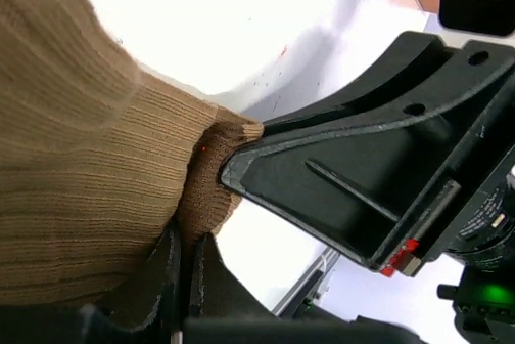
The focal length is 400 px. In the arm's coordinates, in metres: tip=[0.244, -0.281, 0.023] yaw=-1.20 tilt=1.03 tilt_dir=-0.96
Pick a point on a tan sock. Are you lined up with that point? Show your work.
Tan sock: pixel (39, 155)
Spot straight below the gripper: (172, 229)
Gap right in the image ≈ -0.043 m
Gap up in the image ≈ 0.058 m
Image right, in the arm's axes = (cos(yaw), sin(yaw)) = (cos(-1.20), sin(-1.20)) = (0.362, -0.932)
Image up, in the arm's axes = (-sin(yaw), cos(yaw)) = (0.932, 0.362)
Move = gap right * image right + gap up * image up = -0.043 * (0.362, -0.932) + 0.058 * (0.932, 0.362) = (0.038, 0.061) m
New position = tip + move = (0.244, -0.281) + (0.038, 0.061) = (0.282, -0.220) m
Length of the move = sqrt(0.038^2 + 0.061^2) = 0.072 m
Lined up (within 0.02 m)? 0.072 >= 0.02, so no
